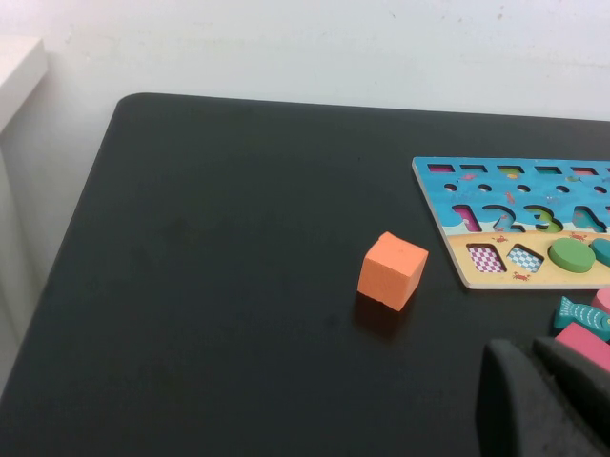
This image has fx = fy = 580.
The depth of the orange cube at (392, 270) is 38 cm.
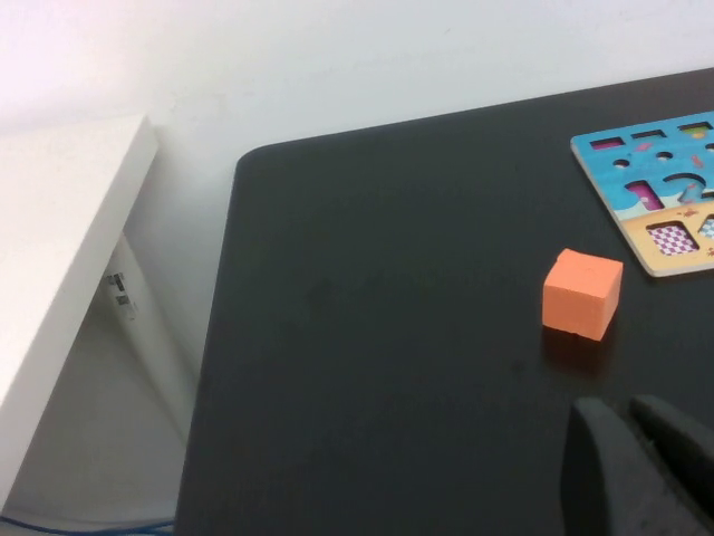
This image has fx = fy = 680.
The depth of the spot at (34, 331) is 43 cm.
